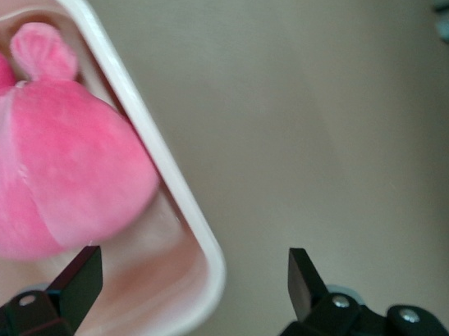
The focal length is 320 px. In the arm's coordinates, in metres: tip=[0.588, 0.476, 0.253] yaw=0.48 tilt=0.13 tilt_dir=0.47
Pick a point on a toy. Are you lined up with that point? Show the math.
Toy: at (52, 171)
Going straight down, the gripper lands at: (189, 196)
Offset right in the picture ≈ -0.110 m
Offset up in the picture ≈ 0.025 m
Picture right, in the arm's axes = (cos(yaw), sin(yaw)) = (cos(0.48), sin(0.48)) = (0.887, 0.462)
Picture up, in the arm's axes = (-sin(yaw), cos(yaw)) = (-0.462, 0.887)
Move = offset right × picture right + offset up × picture up = -0.110 × (0.887, 0.462) + 0.025 × (-0.462, 0.887) = (-0.109, -0.029) m
New position = tip + move = (0.588, 0.476) + (-0.109, -0.029) = (0.479, 0.447) m
Length of the move = √((-0.109)² + (-0.029)²) = 0.113 m
Lined up (within 0.02 m)? 0.113 ≥ 0.02, so no
